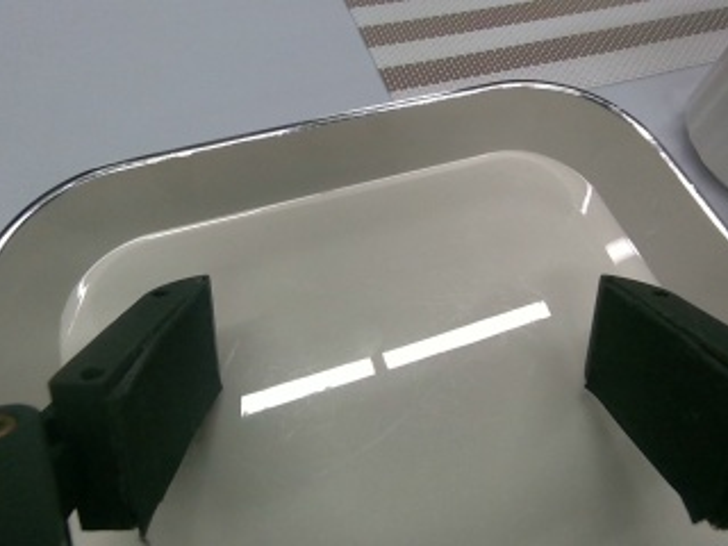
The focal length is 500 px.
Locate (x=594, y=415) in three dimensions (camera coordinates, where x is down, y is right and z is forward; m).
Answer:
(0.028, 0.046, 0.099)

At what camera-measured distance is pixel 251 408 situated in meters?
0.10

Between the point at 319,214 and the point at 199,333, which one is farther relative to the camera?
the point at 319,214

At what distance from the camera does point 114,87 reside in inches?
6.15

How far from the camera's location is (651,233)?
123 millimetres

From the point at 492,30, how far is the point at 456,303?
0.11 m

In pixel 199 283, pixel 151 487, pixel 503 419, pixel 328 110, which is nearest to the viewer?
pixel 151 487

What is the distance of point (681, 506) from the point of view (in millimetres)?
92

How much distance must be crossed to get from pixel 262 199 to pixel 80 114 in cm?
6.9

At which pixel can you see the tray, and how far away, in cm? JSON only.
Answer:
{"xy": [21, 262], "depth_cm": 9.0}

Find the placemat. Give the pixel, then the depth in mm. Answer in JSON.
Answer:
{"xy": [556, 35], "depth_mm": 182}

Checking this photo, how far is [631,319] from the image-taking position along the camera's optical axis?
0.276ft

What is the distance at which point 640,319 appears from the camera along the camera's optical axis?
0.08m

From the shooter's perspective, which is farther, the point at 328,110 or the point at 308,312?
the point at 328,110

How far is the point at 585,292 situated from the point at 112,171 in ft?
0.37

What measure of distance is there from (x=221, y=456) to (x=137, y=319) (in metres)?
0.03

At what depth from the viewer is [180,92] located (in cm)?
15.7

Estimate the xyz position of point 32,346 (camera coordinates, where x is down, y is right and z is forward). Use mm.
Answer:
(14, -63, 92)

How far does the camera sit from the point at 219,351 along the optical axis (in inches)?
4.11
